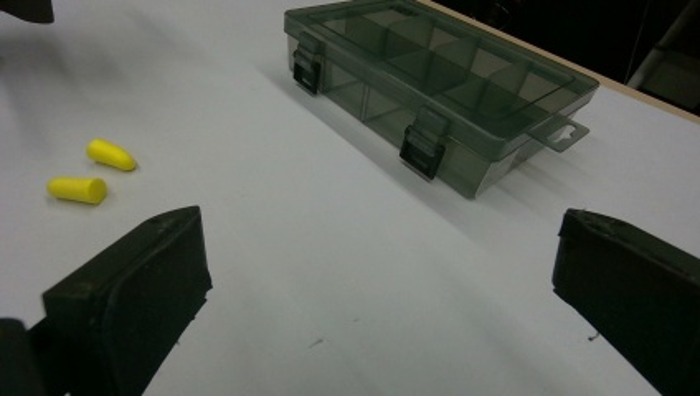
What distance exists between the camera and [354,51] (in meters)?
0.239

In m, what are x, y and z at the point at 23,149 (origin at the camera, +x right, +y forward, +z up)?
(-0.184, 0.202, 0.027)

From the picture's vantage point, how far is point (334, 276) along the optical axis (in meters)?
0.168

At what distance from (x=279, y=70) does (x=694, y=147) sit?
344 millimetres

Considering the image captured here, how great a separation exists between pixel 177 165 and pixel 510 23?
2051 millimetres

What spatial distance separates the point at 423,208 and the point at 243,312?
0.366ft

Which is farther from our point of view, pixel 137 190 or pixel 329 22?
pixel 329 22

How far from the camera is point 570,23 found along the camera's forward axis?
1.420 metres

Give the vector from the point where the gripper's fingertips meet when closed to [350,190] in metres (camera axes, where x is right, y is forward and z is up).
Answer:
(-0.008, 0.097, 0.011)

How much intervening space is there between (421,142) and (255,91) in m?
0.140

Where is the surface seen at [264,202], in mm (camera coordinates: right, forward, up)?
(-46, 196, -3)

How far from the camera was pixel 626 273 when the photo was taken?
72 millimetres

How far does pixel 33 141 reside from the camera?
208 mm

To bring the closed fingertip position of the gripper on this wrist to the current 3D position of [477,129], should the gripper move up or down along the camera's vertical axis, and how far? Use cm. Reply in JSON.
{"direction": "up", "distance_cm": 4.2}

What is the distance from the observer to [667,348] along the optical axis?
0.066m

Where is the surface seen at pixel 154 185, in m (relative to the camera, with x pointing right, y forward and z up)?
(-0.106, 0.194, 0.006)

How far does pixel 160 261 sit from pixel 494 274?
158 mm

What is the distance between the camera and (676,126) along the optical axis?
1.021 feet

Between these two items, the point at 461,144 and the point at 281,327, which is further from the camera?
the point at 461,144

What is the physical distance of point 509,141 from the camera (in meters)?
0.184

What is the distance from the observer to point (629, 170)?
0.257 m

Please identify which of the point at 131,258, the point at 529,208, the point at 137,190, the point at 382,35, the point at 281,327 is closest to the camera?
the point at 131,258

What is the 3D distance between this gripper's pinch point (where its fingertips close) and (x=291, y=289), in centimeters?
6.9

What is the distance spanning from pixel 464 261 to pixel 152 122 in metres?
0.209

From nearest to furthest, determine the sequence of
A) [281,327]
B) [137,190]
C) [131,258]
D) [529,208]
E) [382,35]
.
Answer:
1. [131,258]
2. [281,327]
3. [137,190]
4. [529,208]
5. [382,35]

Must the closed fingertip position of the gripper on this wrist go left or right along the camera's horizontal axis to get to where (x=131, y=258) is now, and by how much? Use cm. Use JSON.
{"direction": "left", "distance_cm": 4.7}

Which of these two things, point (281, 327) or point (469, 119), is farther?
point (469, 119)
